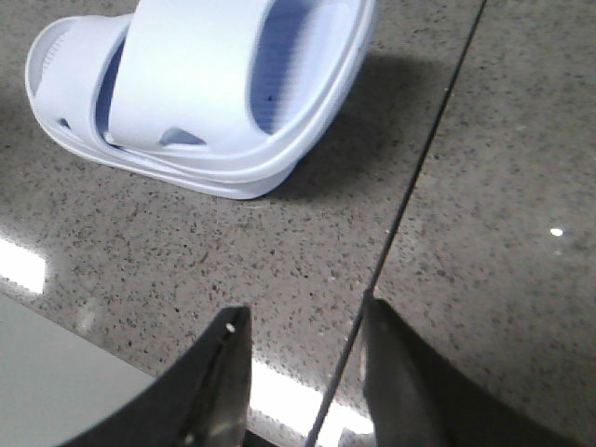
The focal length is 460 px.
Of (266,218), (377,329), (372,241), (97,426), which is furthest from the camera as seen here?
(266,218)

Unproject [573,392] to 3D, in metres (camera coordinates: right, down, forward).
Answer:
(0.120, 0.077, 0.199)

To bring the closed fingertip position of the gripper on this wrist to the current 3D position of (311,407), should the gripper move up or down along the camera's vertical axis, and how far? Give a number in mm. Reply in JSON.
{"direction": "down", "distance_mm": 65}

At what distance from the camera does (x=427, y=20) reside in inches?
11.51

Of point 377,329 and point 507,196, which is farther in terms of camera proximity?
point 507,196

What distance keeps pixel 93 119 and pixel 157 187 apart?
5.8cm

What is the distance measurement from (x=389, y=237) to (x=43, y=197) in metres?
0.257

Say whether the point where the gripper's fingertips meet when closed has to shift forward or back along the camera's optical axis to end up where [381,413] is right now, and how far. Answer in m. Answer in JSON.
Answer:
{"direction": "back", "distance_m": 0.021}

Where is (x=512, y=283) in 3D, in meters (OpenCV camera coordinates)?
(0.104, 0.034, 0.222)

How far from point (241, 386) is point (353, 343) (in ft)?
0.467

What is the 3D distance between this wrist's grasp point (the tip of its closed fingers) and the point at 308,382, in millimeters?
130

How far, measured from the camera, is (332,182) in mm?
271

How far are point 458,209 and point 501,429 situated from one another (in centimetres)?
19.1

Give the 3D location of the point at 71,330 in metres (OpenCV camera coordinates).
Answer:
(-0.142, 0.074, 0.293)

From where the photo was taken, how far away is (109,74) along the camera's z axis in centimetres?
28.1

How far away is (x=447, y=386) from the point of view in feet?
0.247

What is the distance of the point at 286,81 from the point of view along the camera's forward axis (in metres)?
0.216

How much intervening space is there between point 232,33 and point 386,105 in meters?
0.110

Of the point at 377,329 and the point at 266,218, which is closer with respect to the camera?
the point at 377,329

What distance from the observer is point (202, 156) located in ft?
0.762

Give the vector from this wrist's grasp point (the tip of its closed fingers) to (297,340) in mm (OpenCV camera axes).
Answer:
(-2, 36, 128)

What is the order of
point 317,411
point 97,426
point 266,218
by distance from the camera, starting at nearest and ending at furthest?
point 97,426, point 317,411, point 266,218

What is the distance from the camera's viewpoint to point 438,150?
10.16 inches

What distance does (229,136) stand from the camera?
0.701 feet

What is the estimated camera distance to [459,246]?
0.235m

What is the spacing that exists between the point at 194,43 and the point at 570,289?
0.687 feet

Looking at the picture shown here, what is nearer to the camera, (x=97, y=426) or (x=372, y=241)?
(x=97, y=426)
